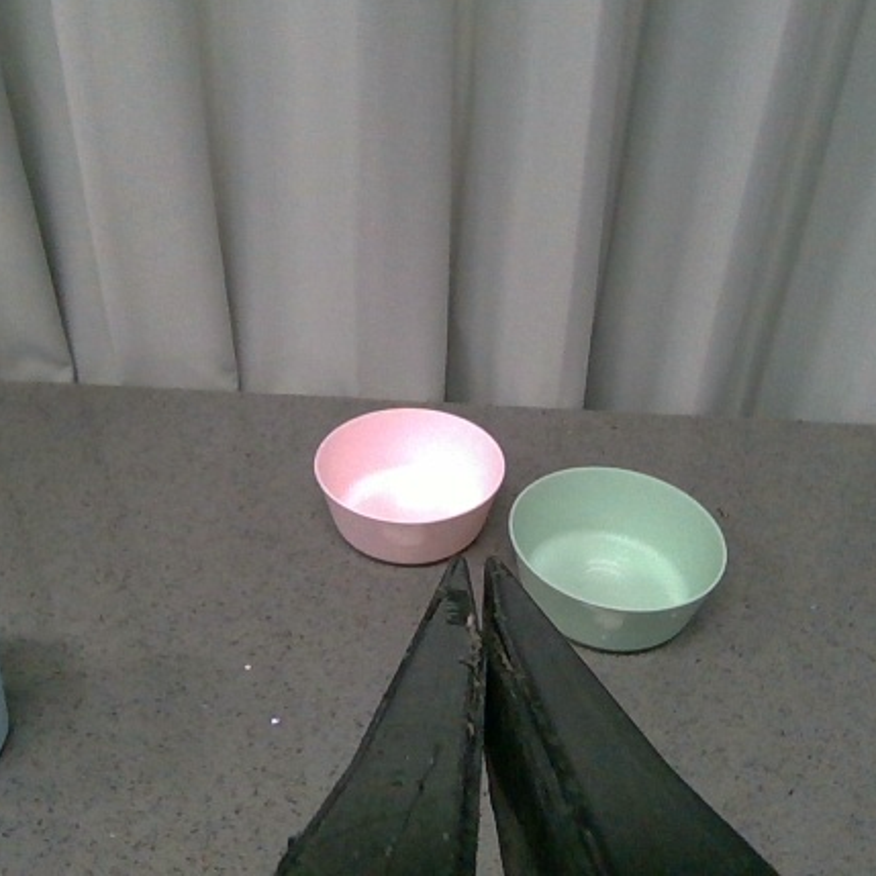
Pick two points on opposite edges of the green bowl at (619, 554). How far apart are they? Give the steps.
Actual size: about 12.0 cm
Edges: (541, 479), (685, 623)
Size in pixels = sqrt((685 - 541)^2 + (623 - 479)^2) = 204 px
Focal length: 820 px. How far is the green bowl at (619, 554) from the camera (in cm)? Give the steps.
Depth = focal length * actual size / size in pixels = 820 * 12.0 / 204 = 48.2 cm
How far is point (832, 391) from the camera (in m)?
0.648
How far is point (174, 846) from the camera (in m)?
0.350
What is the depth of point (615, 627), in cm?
41.5
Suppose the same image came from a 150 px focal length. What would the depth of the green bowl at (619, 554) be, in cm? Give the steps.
Depth = focal length * actual size / size in pixels = 150 * 12.0 / 204 = 8.8 cm
